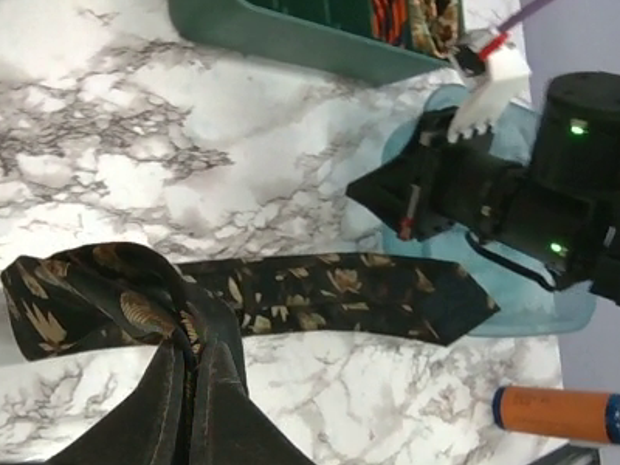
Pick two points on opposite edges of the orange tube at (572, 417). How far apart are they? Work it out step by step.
True span ~ 5.5 cm
Endpoints: (570, 440), (575, 391)
Span in the image = sqrt((575 - 570)**2 + (440 - 391)**2) = 49 px
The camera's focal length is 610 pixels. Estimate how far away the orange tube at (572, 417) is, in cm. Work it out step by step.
Depth = focal length * true span / span in the image = 610 * 5.5 / 49 = 68.5 cm
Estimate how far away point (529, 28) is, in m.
0.898
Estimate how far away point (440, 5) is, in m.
0.605
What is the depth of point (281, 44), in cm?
51.0
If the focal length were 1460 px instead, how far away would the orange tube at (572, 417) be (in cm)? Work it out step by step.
Depth = focal length * true span / span in the image = 1460 * 5.5 / 49 = 163.9 cm
